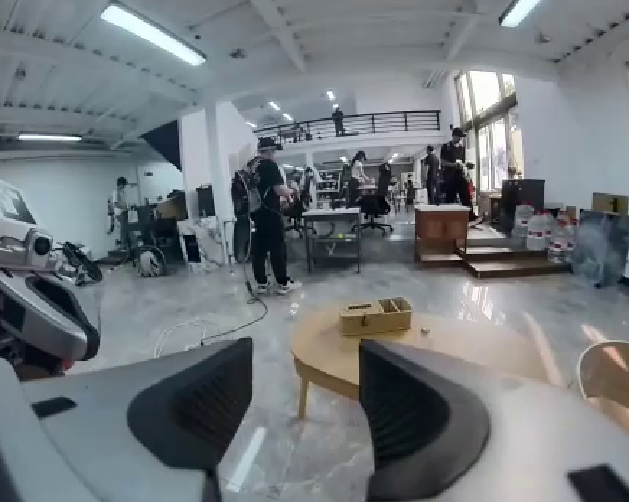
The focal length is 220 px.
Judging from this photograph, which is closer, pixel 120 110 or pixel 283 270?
pixel 283 270

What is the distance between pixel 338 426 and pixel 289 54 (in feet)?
11.303

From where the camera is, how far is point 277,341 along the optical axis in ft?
5.237

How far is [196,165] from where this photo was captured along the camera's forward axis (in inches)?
144.86

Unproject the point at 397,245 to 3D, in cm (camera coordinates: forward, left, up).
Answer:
(305.3, -120.0, 6.7)

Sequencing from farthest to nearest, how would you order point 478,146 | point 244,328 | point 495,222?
point 478,146, point 495,222, point 244,328

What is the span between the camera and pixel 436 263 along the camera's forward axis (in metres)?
2.717

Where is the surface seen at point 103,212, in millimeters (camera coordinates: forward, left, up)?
(3936, 5116, 874)

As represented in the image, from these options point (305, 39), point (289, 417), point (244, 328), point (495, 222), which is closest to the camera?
point (289, 417)

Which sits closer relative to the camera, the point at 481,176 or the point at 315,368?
the point at 315,368

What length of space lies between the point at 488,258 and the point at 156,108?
19.691ft

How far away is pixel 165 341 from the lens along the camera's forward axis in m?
1.548

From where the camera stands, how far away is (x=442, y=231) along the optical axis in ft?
8.231

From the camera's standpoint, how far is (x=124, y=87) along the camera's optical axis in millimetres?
2023

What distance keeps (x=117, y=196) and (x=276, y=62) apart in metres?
4.538

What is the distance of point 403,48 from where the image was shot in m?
2.131

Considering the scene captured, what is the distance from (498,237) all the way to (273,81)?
407.0 cm

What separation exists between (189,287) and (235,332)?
1350mm

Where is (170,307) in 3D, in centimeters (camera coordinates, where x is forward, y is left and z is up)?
(209.4, 156.8, -64.3)

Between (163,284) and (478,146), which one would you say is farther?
(478,146)

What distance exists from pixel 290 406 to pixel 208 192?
3525mm

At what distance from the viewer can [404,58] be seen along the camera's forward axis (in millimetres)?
2176

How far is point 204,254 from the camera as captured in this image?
3.113 meters
